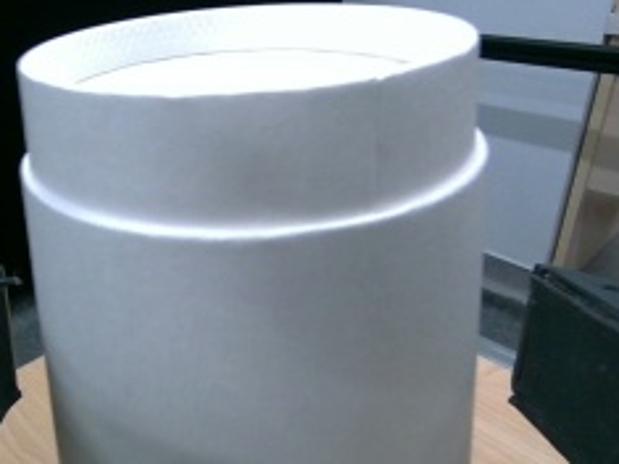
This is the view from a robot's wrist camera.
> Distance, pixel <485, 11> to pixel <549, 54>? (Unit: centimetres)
37.6
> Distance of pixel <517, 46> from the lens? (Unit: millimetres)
1114
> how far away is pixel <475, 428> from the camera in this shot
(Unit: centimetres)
46.1
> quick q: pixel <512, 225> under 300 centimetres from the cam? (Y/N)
Y.
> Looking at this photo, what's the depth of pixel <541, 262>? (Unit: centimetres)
154.4
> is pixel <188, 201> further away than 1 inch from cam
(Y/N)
Y.
